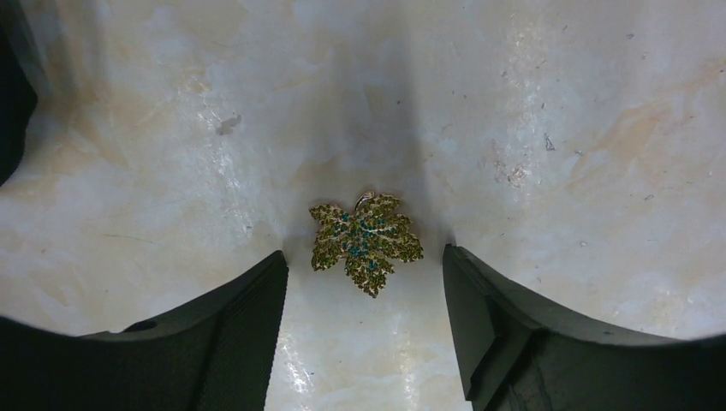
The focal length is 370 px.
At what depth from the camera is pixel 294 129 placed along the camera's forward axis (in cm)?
13.1

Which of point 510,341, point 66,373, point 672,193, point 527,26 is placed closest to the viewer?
point 66,373

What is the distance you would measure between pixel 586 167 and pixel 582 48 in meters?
0.042

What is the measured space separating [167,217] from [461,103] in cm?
12.0

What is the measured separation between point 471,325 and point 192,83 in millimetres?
119

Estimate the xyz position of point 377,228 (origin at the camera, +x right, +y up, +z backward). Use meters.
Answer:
(0.003, -0.009, -0.143)

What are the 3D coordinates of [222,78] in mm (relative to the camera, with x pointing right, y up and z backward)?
(-49, 43, -124)

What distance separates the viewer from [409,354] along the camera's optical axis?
175mm

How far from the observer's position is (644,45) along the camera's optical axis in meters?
0.119

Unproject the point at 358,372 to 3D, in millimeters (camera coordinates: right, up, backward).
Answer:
(-5, -81, -179)

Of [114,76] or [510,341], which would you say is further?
[114,76]

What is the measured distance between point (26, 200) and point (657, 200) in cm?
24.5

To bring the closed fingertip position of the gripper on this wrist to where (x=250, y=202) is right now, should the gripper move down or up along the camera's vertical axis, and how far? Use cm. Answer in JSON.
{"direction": "up", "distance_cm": 2.0}

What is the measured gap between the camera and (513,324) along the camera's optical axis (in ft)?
0.261

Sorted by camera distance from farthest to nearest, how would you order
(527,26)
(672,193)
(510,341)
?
(672,193)
(527,26)
(510,341)

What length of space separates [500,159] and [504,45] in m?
0.039

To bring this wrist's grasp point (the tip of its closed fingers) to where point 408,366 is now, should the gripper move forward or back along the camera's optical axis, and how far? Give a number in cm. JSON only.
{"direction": "forward", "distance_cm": 2.8}

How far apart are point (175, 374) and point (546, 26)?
0.135 meters

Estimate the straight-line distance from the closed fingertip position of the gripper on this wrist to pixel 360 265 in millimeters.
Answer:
6

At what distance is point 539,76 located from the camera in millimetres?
123

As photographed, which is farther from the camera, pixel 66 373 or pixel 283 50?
pixel 283 50

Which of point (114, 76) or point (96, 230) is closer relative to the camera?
point (114, 76)

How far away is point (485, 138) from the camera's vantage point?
5.19 inches

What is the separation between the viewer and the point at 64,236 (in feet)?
0.490

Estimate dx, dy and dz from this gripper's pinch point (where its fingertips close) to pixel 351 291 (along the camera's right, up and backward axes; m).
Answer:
(-0.008, -0.018, -0.010)

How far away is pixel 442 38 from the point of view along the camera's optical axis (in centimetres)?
11.8

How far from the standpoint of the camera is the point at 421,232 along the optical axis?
0.485ft
